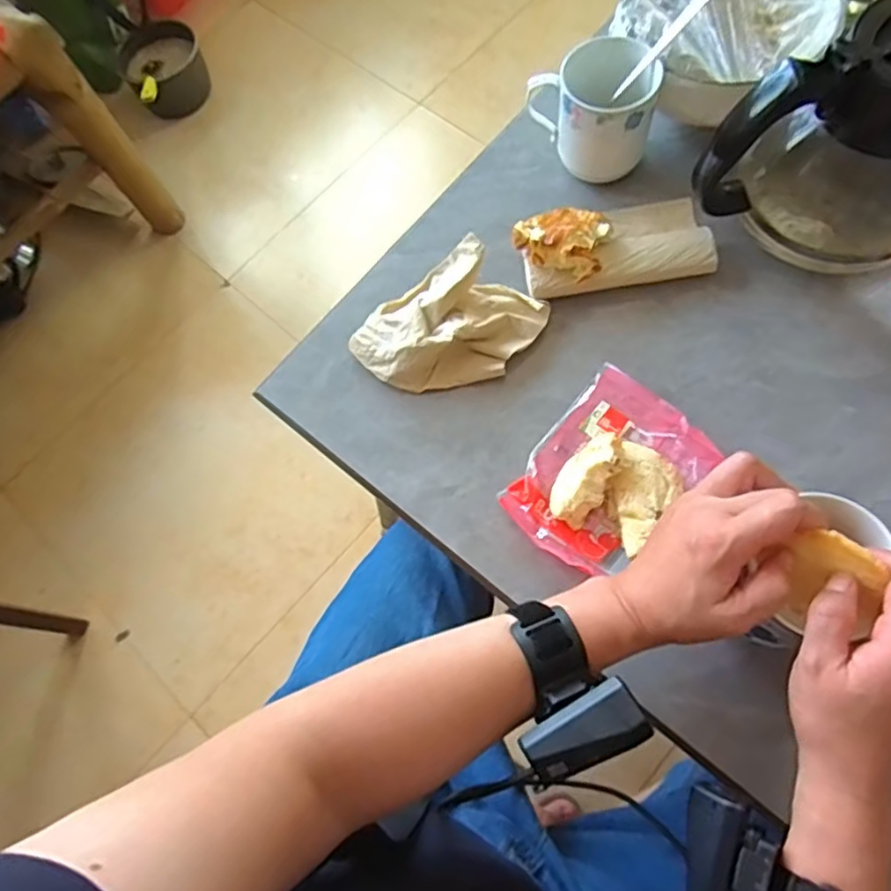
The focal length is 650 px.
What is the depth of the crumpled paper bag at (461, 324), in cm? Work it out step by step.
Endpoints: (482, 243), (364, 368)
Real span ≈ 14.2 cm
Span in the image = √((482 - 364)² + (368 - 243)²) = 172 px
Depth = focal length · real span / span in the image = 650 · 14.2 / 172 = 53.7 cm
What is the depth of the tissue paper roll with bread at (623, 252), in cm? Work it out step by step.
Endpoints: (523, 266), (712, 233)
Real span ≈ 16.1 cm
Span in the image = √((712 - 523)² + (266 - 233)²) = 192 px
Depth = focal length · real span / span in the image = 650 · 16.1 / 192 = 54.5 cm
